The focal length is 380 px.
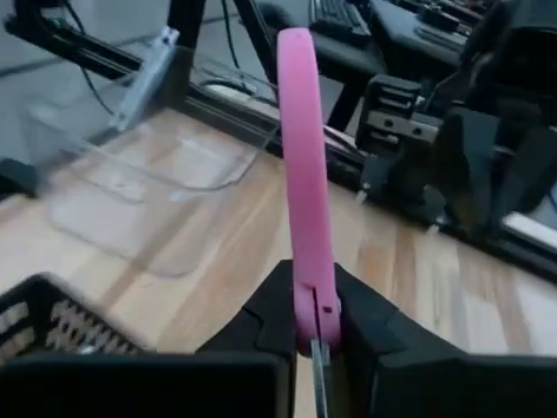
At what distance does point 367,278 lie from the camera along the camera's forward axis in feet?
1.35

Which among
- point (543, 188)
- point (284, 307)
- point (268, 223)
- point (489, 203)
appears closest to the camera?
point (284, 307)

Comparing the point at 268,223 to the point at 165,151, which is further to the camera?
the point at 165,151

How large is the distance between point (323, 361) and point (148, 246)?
0.861 feet

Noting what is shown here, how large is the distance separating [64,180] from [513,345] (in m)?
0.46

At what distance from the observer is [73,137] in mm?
260

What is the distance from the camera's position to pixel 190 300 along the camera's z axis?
315 millimetres

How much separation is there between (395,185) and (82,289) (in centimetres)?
40.1

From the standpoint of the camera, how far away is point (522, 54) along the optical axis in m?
0.23

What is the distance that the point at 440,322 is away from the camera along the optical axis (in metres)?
0.39

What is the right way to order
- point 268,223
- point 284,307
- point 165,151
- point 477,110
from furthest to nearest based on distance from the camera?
1. point 165,151
2. point 268,223
3. point 477,110
4. point 284,307

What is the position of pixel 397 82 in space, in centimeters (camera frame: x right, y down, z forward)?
(8.2, -8.8, 26.7)

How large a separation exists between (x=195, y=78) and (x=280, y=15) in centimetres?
37.3

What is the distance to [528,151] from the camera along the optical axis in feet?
0.72

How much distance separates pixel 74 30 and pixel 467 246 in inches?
26.11

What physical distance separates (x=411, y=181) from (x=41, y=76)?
224.9 cm

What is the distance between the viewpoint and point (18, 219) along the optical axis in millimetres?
319

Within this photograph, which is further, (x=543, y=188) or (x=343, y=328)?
(x=543, y=188)

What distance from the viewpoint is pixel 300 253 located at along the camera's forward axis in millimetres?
78

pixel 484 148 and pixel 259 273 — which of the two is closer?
pixel 484 148

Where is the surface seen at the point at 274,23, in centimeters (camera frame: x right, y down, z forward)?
(-0.9, -39.9, 82.1)

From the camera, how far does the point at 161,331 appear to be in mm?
285

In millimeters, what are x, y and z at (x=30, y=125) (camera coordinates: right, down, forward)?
(-178, -59, 268)
